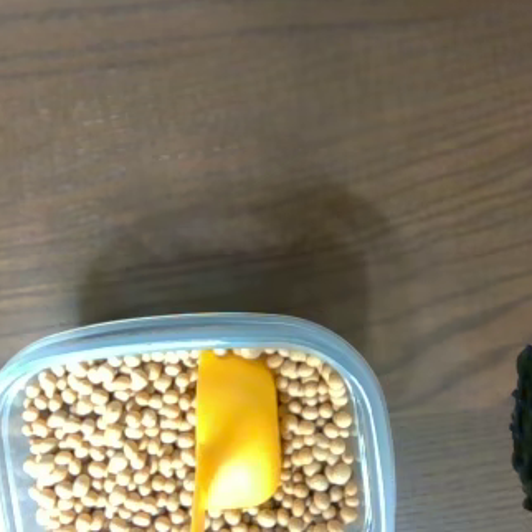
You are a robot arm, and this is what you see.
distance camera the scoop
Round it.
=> 0.21 m
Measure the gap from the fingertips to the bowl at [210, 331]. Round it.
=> 0.11 m
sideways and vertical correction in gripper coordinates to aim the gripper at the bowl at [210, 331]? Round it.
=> 0.01 m left / 0.05 m down
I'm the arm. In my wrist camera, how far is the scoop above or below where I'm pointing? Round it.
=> 0.08 m down
